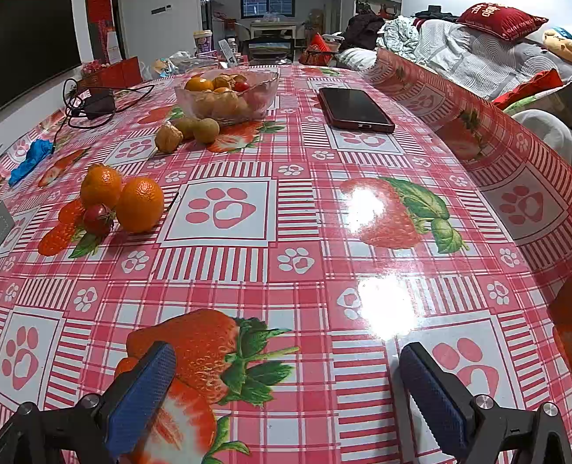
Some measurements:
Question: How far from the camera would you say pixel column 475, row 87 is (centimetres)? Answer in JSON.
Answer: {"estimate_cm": 115.4}

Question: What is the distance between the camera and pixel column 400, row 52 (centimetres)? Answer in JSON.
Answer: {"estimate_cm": 187.3}

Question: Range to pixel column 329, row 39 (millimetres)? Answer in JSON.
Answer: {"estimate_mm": 1997}

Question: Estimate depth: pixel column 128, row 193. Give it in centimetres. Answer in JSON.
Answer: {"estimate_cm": 14.5}

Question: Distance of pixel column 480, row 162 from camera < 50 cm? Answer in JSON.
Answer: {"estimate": true}

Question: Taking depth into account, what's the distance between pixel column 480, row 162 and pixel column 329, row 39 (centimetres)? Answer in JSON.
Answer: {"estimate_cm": 247.4}

